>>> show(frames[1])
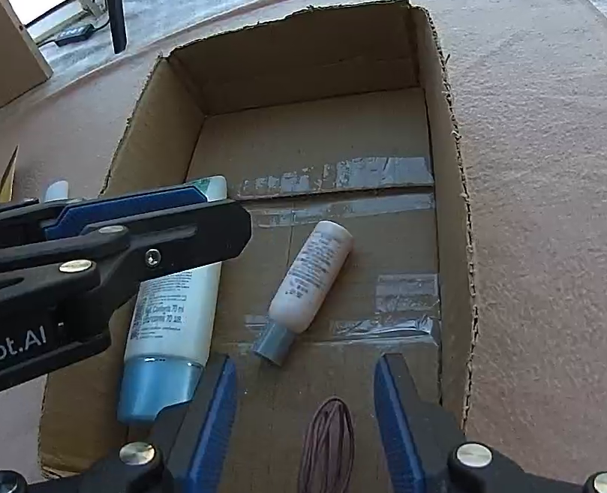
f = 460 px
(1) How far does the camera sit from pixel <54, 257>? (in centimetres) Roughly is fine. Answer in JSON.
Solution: {"answer_cm": 9}
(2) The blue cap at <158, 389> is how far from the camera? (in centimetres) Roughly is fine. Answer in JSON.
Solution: {"answer_cm": 19}
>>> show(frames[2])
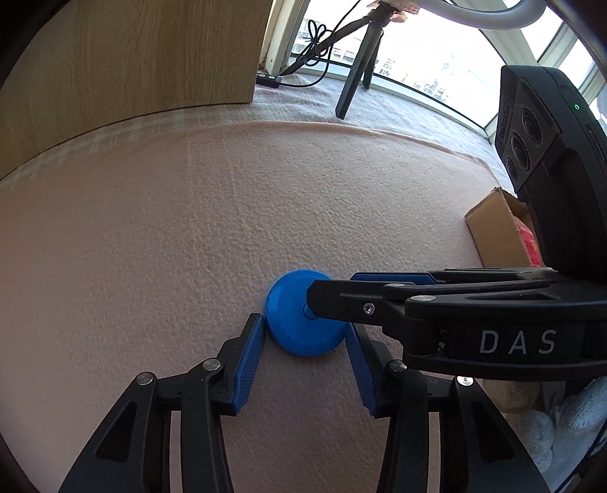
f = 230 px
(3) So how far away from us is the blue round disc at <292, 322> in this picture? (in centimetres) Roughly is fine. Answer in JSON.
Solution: {"answer_cm": 12}
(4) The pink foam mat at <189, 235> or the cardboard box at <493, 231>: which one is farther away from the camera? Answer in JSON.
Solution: {"answer": "cardboard box"}
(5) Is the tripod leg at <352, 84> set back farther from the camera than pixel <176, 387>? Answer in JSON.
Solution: {"answer": true}
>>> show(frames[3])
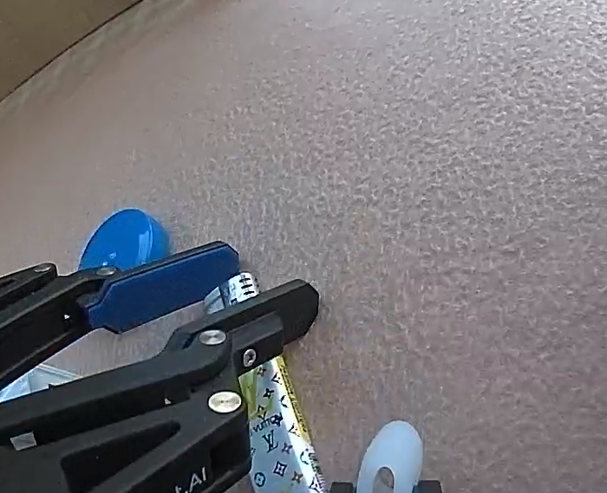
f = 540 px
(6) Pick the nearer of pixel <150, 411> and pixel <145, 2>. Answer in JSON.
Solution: {"answer": "pixel <150, 411>"}
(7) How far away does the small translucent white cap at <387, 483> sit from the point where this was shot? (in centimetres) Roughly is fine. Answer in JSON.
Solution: {"answer_cm": 11}
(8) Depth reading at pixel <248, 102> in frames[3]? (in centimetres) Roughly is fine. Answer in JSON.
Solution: {"answer_cm": 24}
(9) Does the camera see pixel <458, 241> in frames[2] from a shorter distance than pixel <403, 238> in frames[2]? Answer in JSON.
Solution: {"answer": false}
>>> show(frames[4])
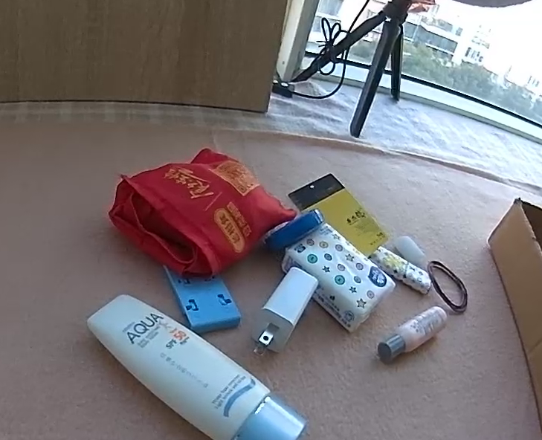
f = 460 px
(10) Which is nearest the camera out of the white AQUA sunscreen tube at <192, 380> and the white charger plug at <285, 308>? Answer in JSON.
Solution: {"answer": "white AQUA sunscreen tube"}
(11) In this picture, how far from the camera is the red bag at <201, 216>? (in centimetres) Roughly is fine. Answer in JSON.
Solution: {"answer_cm": 32}
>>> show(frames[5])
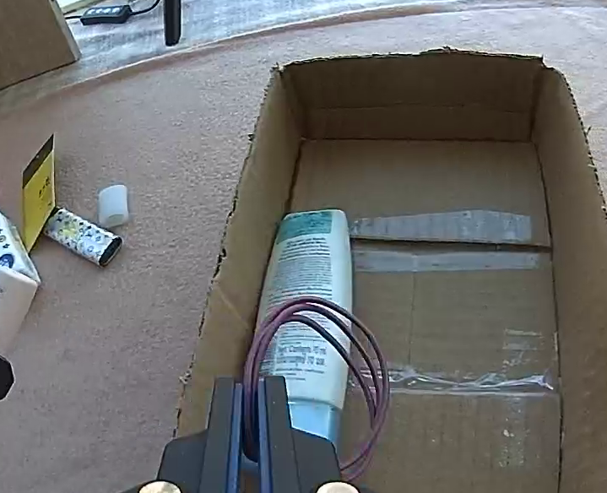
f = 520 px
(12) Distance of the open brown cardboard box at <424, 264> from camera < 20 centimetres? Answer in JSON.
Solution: {"answer": false}
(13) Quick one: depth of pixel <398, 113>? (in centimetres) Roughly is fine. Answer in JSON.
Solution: {"answer_cm": 31}
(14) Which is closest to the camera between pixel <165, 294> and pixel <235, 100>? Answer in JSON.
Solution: {"answer": "pixel <165, 294>"}
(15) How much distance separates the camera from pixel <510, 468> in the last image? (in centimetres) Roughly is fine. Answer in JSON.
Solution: {"answer_cm": 21}
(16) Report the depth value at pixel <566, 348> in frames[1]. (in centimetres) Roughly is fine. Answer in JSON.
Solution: {"answer_cm": 18}
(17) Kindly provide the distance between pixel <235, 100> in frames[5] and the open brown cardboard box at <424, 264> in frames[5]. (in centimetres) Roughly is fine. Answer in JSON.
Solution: {"answer_cm": 20}
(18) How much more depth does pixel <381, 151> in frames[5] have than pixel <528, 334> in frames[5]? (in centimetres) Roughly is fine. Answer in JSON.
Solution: {"answer_cm": 8}
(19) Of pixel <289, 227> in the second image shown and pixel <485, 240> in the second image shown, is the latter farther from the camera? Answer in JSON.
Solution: {"answer": true}
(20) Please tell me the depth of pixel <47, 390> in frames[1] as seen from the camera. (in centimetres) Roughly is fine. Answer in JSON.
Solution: {"answer_cm": 17}
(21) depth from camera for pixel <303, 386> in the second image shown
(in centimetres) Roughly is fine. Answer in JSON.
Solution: {"answer_cm": 12}
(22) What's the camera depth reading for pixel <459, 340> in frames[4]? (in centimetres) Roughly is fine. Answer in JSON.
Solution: {"answer_cm": 36}
